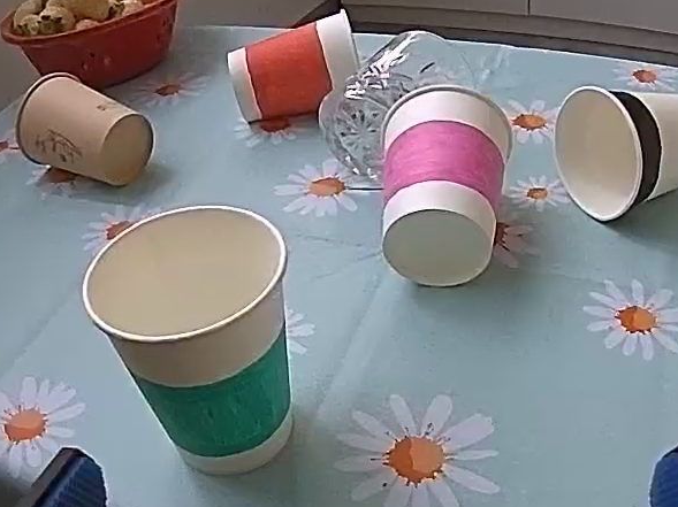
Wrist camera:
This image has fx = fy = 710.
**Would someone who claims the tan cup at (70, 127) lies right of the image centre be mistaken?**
Yes.

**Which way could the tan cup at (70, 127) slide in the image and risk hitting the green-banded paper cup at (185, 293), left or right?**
Right.

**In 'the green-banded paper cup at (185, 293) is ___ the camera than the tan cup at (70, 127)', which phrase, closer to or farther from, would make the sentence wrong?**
Farther from.

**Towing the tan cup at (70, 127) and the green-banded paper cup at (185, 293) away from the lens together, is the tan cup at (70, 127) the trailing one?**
No.

